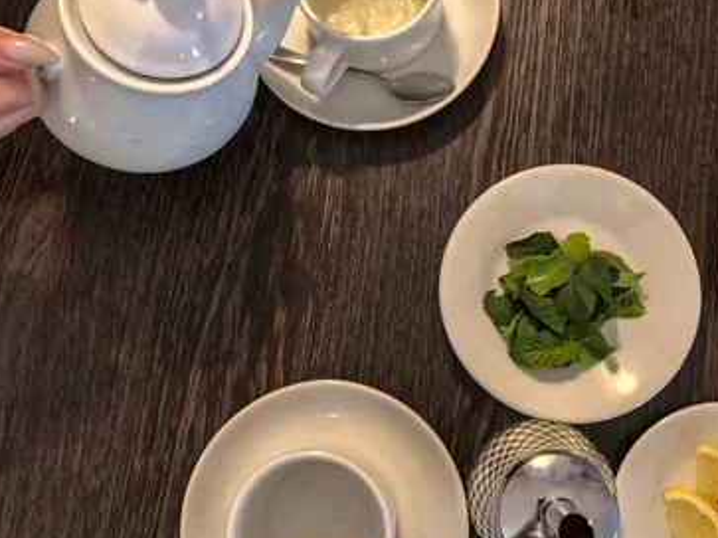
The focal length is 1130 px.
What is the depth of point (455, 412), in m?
0.654
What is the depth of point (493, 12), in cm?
68.4
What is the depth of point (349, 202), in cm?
67.5
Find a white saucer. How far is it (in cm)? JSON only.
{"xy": [384, 461], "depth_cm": 64.7}
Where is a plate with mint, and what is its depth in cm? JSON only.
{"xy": [570, 293], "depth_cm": 62.5}
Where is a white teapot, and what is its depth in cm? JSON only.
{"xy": [159, 56], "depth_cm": 51.6}
